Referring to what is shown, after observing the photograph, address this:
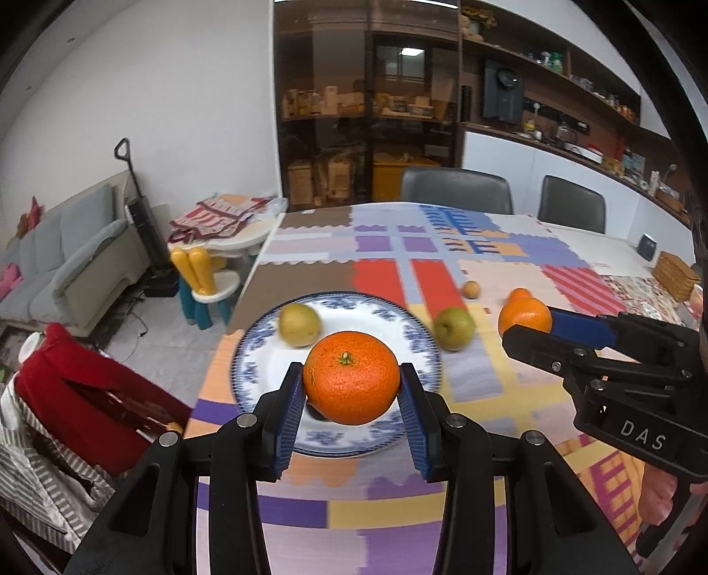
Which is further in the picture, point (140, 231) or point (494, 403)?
point (140, 231)

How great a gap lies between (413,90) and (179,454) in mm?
1521

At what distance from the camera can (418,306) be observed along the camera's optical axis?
35.7 centimetres

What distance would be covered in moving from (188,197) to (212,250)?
713 millimetres

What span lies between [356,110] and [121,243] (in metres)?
1.620

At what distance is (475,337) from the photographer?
1.008 feet

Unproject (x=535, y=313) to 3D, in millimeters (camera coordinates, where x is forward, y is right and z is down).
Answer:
(126, 103, 7)

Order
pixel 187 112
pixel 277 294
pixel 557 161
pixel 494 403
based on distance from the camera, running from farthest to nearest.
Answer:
pixel 187 112
pixel 557 161
pixel 277 294
pixel 494 403

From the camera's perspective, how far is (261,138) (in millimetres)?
1274

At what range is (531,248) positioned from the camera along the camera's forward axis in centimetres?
51.0

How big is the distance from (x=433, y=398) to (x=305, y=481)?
0.157 meters

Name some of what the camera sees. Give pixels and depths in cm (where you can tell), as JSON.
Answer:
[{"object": "wicker basket", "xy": [675, 274]}, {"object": "blue-rimmed white plate", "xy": [265, 348], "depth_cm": 28.8}]

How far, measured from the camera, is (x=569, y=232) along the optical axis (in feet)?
2.024

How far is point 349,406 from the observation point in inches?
3.83

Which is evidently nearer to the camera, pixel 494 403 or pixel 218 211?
pixel 494 403

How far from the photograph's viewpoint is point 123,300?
1.493 metres

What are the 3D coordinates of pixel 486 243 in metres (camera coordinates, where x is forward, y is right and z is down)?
(0.512, 0.284, -0.120)

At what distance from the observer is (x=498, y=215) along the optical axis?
68.8 centimetres
